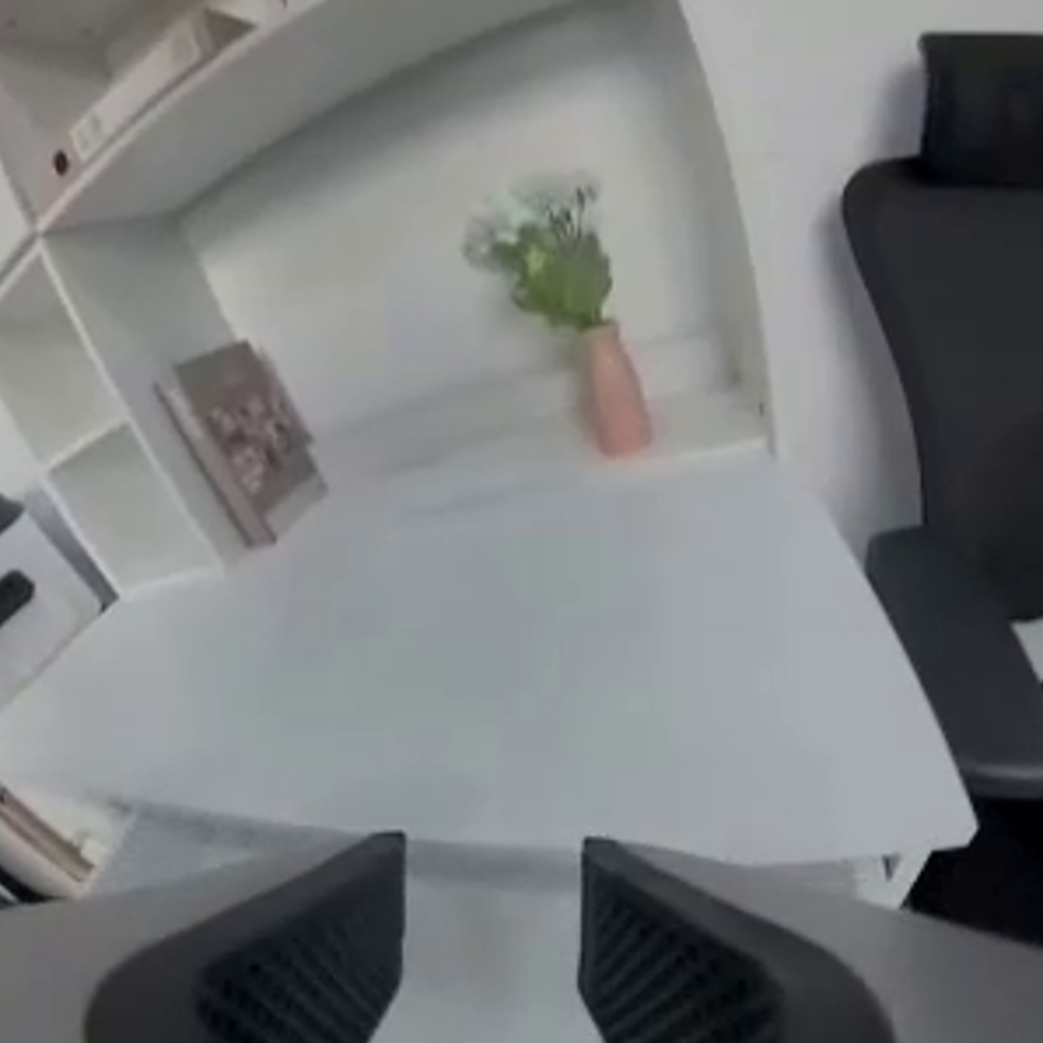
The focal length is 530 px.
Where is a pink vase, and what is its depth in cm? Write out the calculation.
Location: (614, 386)
Edge pixels: (595, 325), (628, 454)
Size in pixels = √((628 − 595)² + (454 − 325)²) = 133 px
True size ≈ 13.6 cm
Depth = focal length × true size / size in pixels = 530 × 13.6 / 133 = 54.2 cm
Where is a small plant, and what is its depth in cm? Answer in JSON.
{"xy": [537, 239], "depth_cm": 43.2}
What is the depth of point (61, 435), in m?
0.704
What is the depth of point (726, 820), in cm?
21.2
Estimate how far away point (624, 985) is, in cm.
8.6
